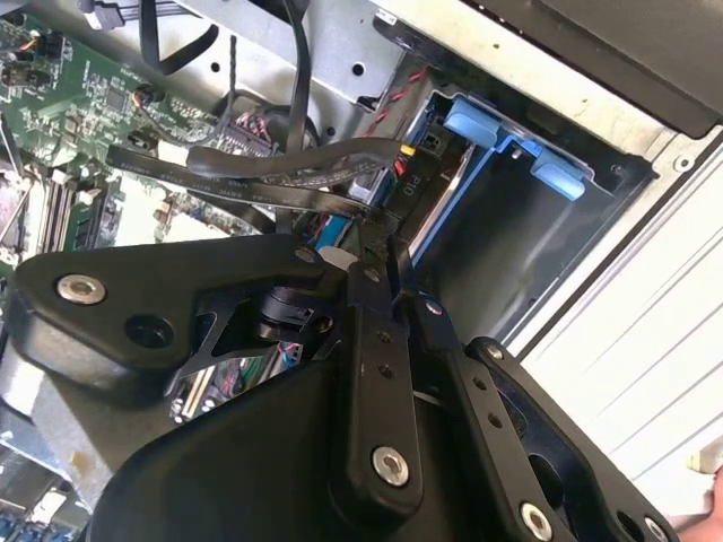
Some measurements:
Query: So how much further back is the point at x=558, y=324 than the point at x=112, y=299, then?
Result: 8cm
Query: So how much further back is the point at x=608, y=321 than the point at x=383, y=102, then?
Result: 14cm
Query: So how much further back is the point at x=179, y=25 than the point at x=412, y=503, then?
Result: 20cm
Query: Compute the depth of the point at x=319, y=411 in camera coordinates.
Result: 8cm
